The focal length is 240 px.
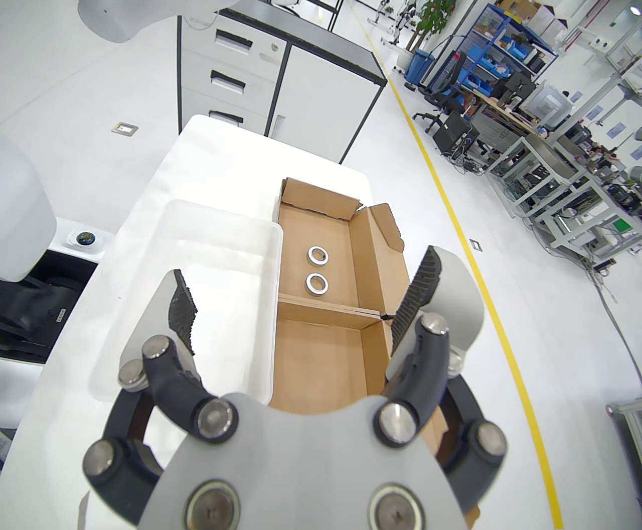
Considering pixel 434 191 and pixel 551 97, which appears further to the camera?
pixel 551 97

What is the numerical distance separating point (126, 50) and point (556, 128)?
5588 mm

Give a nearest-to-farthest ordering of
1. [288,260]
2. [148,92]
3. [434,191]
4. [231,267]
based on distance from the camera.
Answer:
[231,267] < [288,260] < [148,92] < [434,191]

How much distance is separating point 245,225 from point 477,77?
619.0 centimetres

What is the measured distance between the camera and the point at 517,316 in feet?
6.121

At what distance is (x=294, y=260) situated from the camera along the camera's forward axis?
21.20 inches

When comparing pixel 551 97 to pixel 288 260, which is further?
pixel 551 97

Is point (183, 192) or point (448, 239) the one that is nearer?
point (183, 192)

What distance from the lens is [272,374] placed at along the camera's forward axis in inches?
12.35

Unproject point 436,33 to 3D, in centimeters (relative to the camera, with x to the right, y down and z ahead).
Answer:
(271.7, -466.1, 470.0)

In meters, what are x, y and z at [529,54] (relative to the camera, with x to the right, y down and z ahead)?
(4.039, -3.647, 3.857)

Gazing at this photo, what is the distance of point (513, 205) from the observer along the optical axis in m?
3.084

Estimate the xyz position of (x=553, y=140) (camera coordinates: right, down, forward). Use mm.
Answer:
(3627, -1697, 3226)

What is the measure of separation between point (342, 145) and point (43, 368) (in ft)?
3.699

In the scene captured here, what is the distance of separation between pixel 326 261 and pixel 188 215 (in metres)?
0.293

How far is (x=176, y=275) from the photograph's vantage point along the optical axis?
11.0cm

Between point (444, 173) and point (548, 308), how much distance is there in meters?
1.815

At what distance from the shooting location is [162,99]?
1.826 m

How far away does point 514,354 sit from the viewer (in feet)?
5.303

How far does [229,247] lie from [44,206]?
0.300m

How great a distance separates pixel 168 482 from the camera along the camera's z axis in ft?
0.163

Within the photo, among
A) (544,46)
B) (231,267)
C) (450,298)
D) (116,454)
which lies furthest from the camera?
(544,46)

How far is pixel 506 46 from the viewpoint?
12.178 ft
